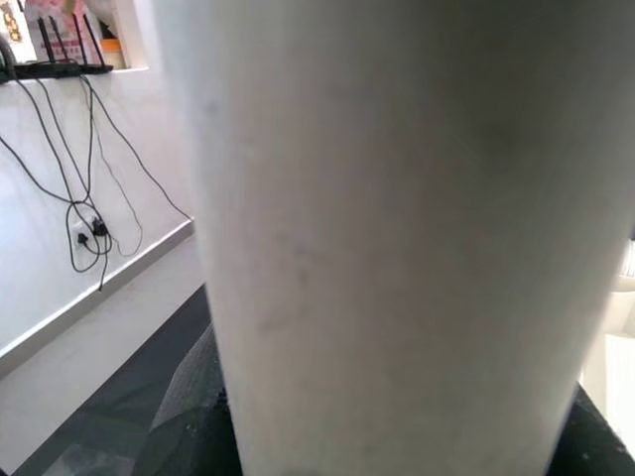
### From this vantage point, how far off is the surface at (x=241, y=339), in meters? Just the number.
0.061

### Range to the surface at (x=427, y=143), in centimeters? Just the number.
4.5

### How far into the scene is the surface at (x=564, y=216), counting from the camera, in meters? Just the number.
0.048

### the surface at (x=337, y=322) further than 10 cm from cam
No

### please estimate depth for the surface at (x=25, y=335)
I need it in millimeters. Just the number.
1221

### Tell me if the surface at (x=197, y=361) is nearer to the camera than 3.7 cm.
No

